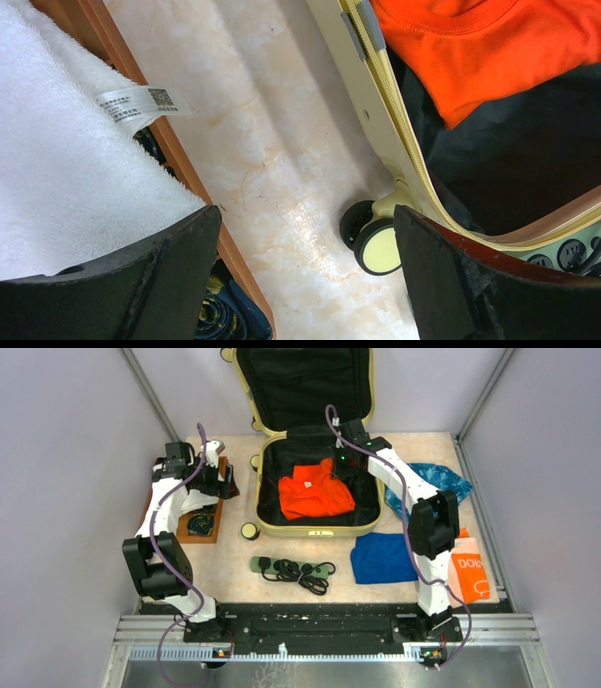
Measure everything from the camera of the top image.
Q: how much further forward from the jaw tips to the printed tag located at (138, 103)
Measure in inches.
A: 3.3 inches
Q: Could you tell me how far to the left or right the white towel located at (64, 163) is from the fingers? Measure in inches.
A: 5.3 inches left
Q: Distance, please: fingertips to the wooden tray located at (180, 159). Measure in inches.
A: 5.8 inches
